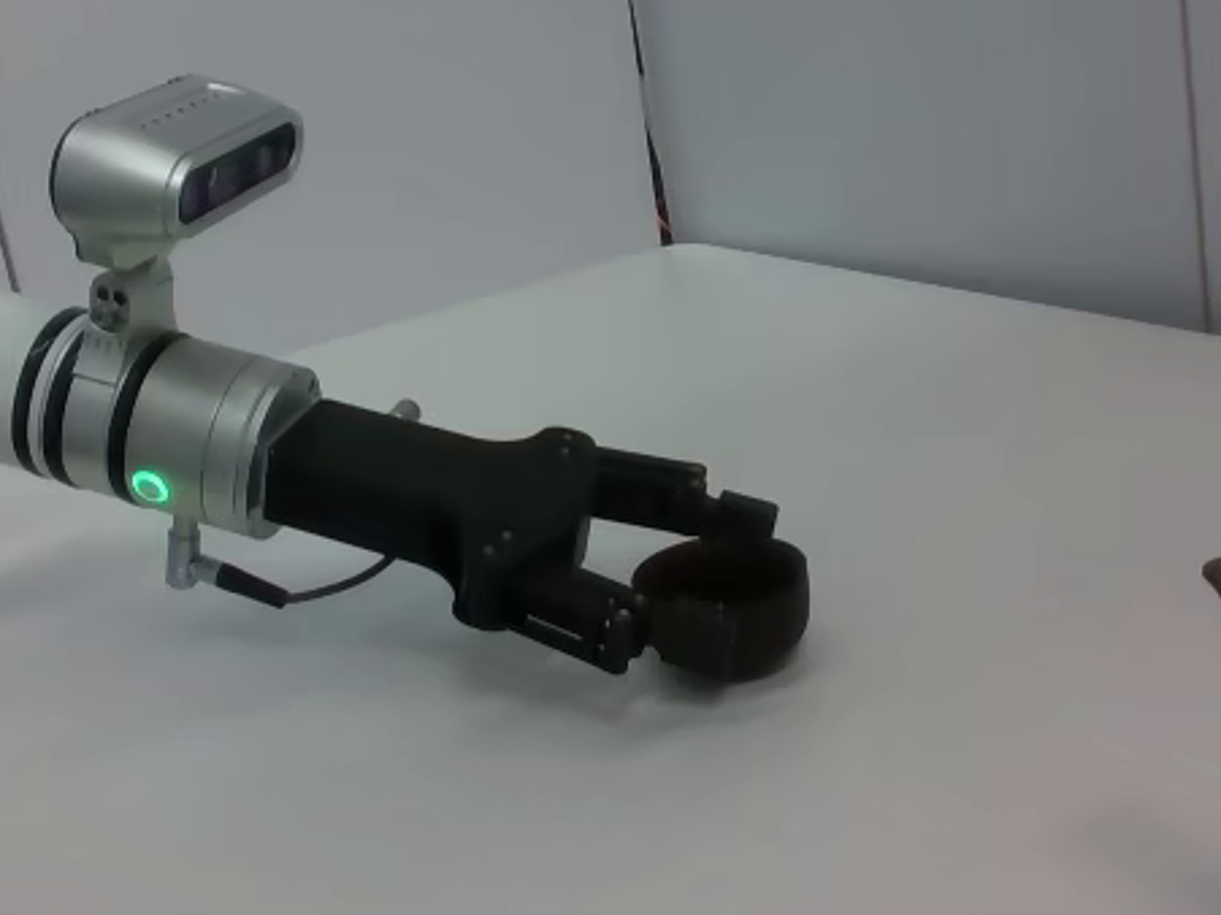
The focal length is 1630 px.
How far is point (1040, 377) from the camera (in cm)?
67.8
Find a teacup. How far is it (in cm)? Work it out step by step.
Pixel: (729, 605)
Edge pixels: (649, 625), (808, 593)
Size in the image = √((808 − 649)² + (625 − 593)²) = 162 px
Actual size ≈ 4.6 cm
Distance = focal length × actual size ÷ size in the image = 1630 × 4.6 ÷ 162 = 46.3 cm
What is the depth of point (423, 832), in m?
0.43
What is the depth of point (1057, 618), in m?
0.48
